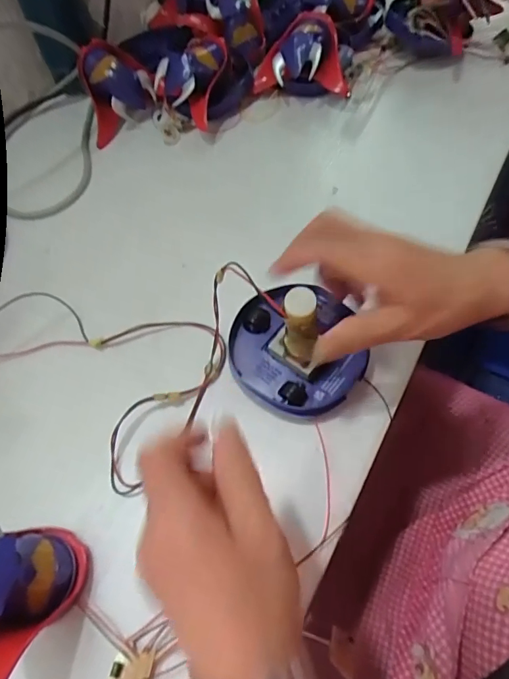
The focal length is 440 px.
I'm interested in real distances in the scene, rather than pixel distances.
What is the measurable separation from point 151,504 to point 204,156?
44.4 centimetres

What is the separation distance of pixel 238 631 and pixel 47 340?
1.051 feet

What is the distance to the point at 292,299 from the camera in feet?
0.939

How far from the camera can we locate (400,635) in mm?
419

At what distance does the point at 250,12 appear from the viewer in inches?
21.99

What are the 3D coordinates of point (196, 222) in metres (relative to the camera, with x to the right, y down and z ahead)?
(-0.066, -0.135, 0.508)

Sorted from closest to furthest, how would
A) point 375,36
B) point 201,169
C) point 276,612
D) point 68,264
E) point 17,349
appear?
point 276,612, point 17,349, point 68,264, point 201,169, point 375,36

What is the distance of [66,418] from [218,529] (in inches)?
9.41

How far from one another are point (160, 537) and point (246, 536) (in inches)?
1.48

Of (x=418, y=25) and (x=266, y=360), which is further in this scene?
(x=418, y=25)

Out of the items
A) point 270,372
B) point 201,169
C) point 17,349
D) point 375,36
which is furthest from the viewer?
point 375,36

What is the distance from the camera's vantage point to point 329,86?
1.716 ft

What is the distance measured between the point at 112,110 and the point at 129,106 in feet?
0.068

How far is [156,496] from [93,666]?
0.190 metres

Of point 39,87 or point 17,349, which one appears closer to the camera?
point 17,349

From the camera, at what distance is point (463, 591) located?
0.348 metres

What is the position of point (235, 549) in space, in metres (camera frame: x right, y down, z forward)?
(-0.008, 0.091, 0.192)

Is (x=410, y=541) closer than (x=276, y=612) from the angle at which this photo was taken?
No

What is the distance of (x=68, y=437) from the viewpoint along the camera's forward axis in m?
0.378

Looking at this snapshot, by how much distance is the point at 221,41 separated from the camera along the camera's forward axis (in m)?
0.514

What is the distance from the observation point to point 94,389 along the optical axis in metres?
0.394

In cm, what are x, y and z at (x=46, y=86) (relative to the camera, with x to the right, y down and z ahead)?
(-29.0, -35.3, 61.8)

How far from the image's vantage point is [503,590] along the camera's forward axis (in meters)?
0.323
